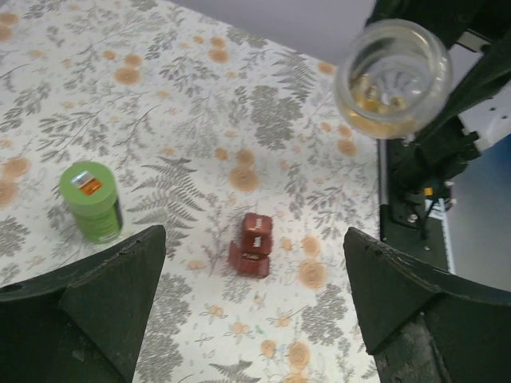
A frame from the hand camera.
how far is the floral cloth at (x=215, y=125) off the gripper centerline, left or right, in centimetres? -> Left: 6.8 cm.
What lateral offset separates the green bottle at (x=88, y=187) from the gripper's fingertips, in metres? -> Left: 0.161 m.
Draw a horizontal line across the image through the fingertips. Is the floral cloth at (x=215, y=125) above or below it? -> Above.
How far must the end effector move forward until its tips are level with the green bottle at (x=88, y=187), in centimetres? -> 11.5 cm.
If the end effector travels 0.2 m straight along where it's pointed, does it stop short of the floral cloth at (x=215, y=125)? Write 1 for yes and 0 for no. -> 1
